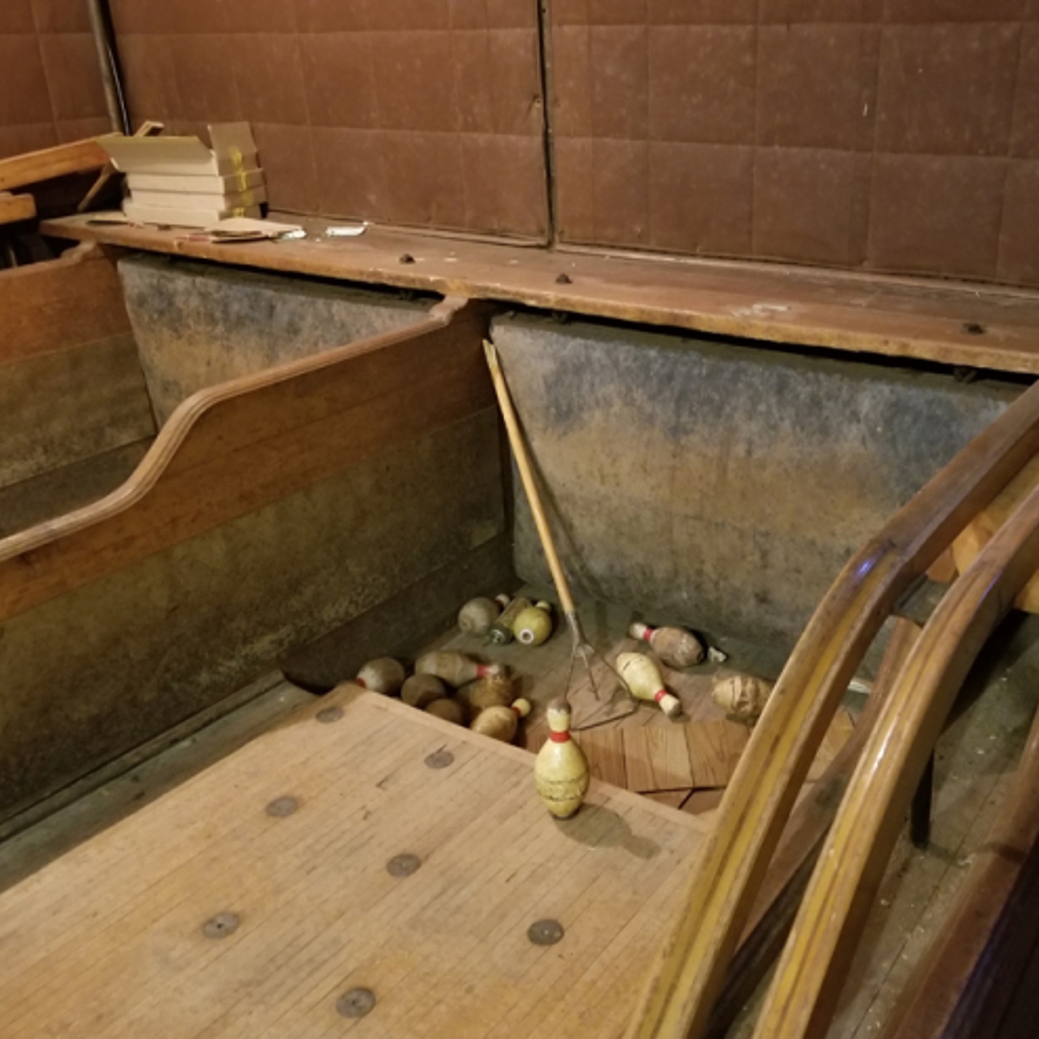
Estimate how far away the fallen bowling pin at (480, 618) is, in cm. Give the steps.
Endpoints: (457, 613), (502, 613)
Real span: about 12.8 cm
Span in the image = 502 - 457 = 45 px
Focal length: about 1080 px
Depth = focal length * real span / span in the image = 1080 * 12.8 / 45 = 307.2 cm
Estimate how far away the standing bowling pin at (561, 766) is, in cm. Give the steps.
Endpoints: (547, 707), (579, 809)
Real span: about 21.2 cm
Span in the image = sqrt((579 - 547)^2 + (809 - 707)^2) = 107 px
Depth = focal length * real span / span in the image = 1080 * 21.2 / 107 = 214.0 cm
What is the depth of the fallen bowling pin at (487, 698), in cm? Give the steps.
Endpoints: (461, 704), (519, 679)
Real span: about 16.1 cm
Span in the image = sqrt((519 - 461)^2 + (704 - 679)^2) = 63 px
Depth = focal length * real span / span in the image = 1080 * 16.1 / 63 = 276.0 cm
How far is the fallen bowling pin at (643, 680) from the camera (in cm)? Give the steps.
Endpoints: (627, 651), (670, 718)
Real span: about 20.3 cm
Span in the image = sqrt((670 - 627)^2 + (718 - 651)^2) = 80 px
Depth = focal length * real span / span in the image = 1080 * 20.3 / 80 = 274.1 cm
